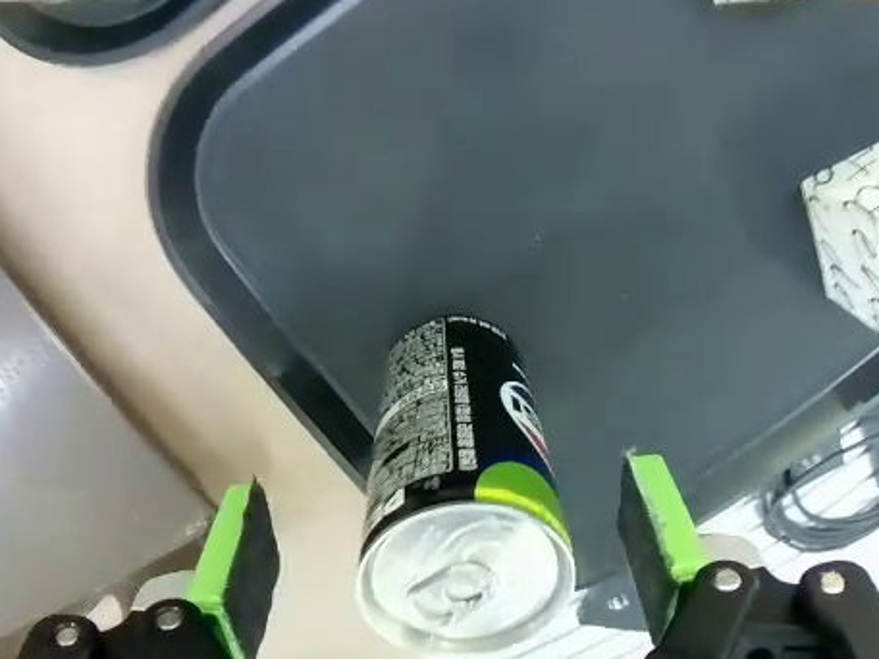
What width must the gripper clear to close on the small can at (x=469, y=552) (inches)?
1.9
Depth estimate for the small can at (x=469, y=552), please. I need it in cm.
15.4
